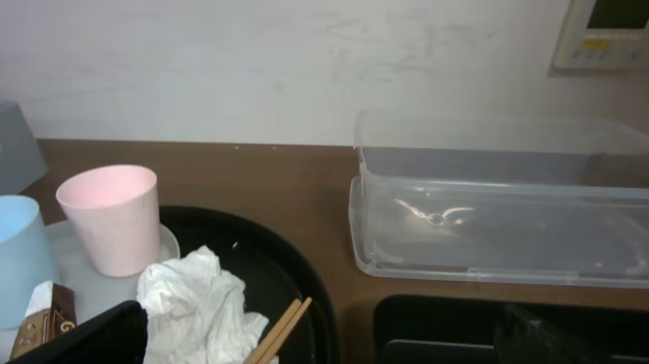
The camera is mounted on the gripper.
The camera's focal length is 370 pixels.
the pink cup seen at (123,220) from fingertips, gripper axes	160 mm left, 76 mm down, 185 mm forward
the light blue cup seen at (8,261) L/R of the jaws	left
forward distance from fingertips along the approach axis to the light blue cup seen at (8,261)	134 mm
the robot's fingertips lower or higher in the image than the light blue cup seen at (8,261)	lower
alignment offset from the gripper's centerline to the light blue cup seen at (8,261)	217 mm left, 80 mm down
